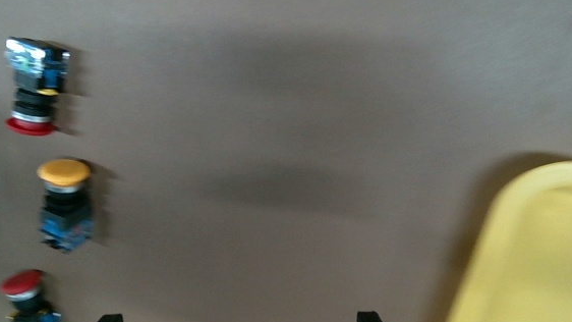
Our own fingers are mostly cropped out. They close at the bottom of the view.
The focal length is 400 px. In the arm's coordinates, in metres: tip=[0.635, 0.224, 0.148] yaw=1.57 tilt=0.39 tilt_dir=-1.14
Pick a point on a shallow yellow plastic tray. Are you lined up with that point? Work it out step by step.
Shallow yellow plastic tray: pixel (519, 319)
Where the gripper would land: (319, 204)
Offset right in the picture ≈ 0.143 m
Offset up in the picture ≈ -0.070 m
Picture right, in the arm's axes = (cos(yaw), sin(yaw)) = (cos(1.57), sin(1.57)) = (0.001, 1.000)
Picture up, in the arm's axes = (-sin(yaw), cos(yaw)) = (-1.000, 0.001)
Move = offset right · picture right + offset up · picture up = 0.143 · (0.001, 1.000) + (-0.070) · (-1.000, 0.001) = (0.070, 0.143) m
New position = tip + move = (0.635, 0.224) + (0.070, 0.143) = (0.705, 0.367) m
Length of the move = √(0.070² + 0.143²) = 0.159 m
Lined up (within 0.02 m)? 0.159 ≥ 0.02, so no
